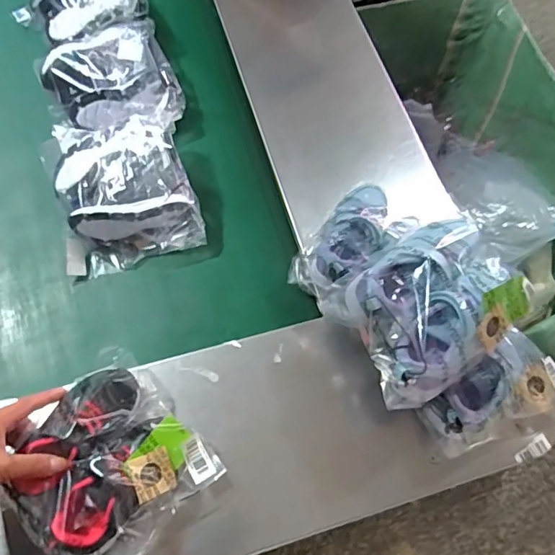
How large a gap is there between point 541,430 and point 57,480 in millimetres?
571

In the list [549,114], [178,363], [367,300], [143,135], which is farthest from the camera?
[549,114]

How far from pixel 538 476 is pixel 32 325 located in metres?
1.223

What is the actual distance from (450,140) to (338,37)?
1.248 feet

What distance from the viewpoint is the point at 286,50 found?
1.289 m

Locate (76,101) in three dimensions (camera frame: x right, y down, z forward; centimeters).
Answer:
(-30.7, -26.9, 80.9)

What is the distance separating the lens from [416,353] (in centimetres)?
55.6

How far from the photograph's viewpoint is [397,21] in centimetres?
117.7

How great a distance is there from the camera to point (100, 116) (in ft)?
2.652

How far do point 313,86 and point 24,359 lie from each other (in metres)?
0.951

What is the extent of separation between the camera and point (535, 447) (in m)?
0.651

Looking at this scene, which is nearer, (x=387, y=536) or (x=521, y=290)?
(x=521, y=290)

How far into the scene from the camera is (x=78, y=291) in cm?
73.0

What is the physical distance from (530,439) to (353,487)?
232 mm

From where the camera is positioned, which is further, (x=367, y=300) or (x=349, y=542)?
(x=349, y=542)

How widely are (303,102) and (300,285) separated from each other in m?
0.790

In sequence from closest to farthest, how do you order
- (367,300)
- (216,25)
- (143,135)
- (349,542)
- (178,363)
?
(367,300) < (178,363) < (143,135) < (216,25) < (349,542)

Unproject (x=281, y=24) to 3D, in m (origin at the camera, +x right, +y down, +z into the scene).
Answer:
(0.009, -0.599, 1.253)

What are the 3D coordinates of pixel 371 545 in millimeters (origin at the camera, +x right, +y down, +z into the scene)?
(217, 617, 1219)

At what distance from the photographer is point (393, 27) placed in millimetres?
1190

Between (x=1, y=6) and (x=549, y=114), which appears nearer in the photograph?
(x=1, y=6)

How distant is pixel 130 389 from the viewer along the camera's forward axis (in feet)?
2.002

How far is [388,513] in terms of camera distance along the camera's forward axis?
4.157 ft
